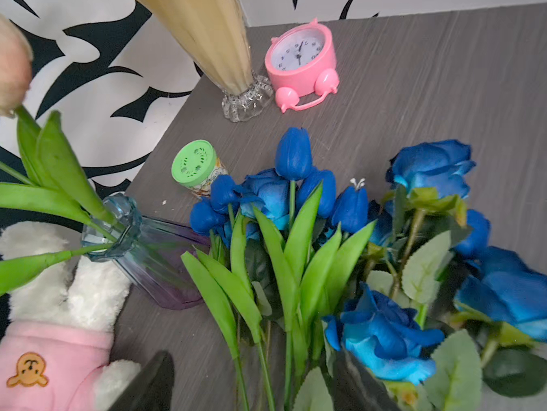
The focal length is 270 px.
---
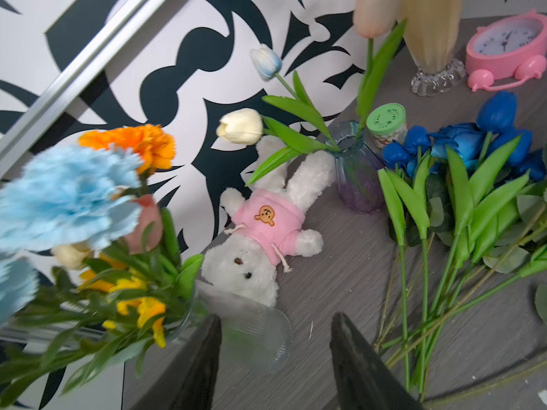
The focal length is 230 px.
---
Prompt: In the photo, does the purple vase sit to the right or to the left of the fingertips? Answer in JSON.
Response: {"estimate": "right"}

